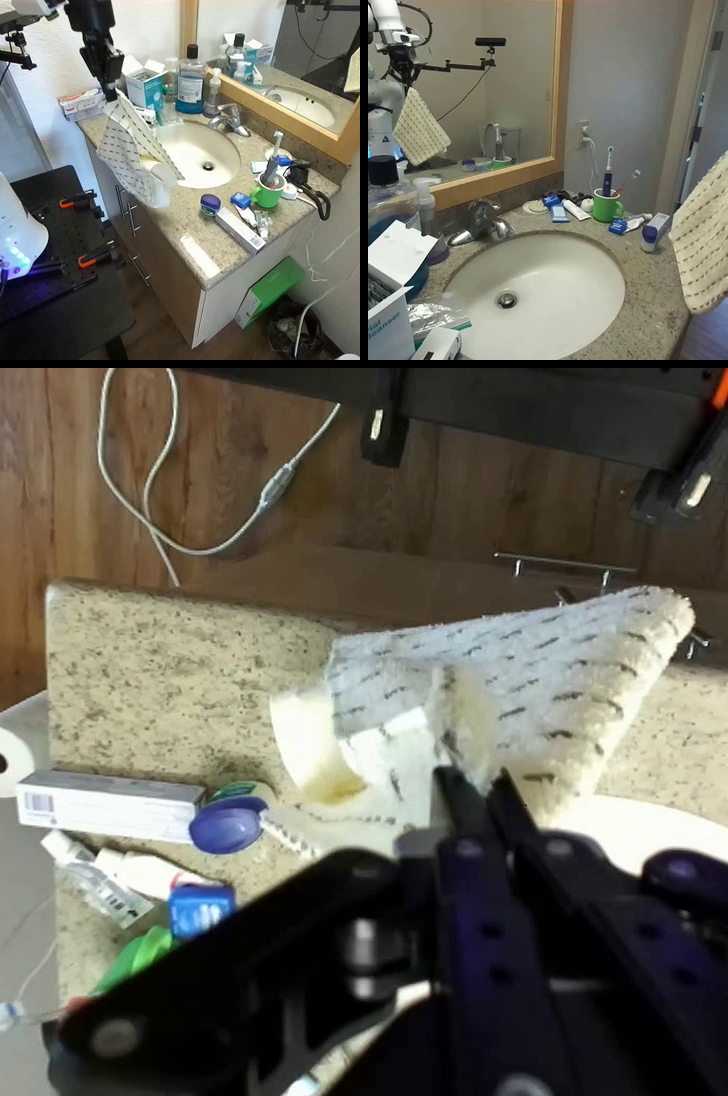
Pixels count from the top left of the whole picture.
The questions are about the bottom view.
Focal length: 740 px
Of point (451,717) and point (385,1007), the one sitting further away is point (451,717).
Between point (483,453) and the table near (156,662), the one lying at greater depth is point (483,453).
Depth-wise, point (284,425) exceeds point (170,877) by 79 cm.
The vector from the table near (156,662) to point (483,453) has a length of 98 cm.
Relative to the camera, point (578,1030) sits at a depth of 9 cm.
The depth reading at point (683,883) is 12 cm.
